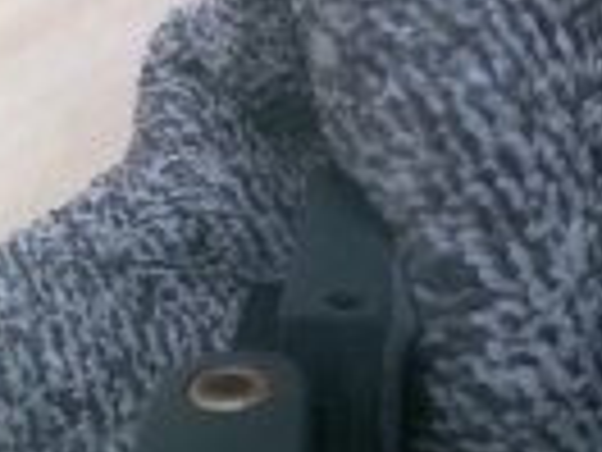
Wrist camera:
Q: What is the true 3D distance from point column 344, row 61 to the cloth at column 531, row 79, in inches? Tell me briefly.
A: I get 0.6 inches.
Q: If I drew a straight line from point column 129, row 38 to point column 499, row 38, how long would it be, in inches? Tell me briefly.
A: They're about 3.7 inches apart.
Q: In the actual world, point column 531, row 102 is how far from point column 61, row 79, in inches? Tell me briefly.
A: About 3.8 inches.
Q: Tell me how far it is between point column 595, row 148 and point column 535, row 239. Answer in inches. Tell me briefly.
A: About 0.4 inches apart.
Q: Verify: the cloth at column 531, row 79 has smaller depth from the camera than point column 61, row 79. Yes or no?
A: Yes
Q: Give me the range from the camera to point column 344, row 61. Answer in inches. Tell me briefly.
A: It's 3.1 inches away.
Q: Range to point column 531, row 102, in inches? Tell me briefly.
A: About 3.0 inches.
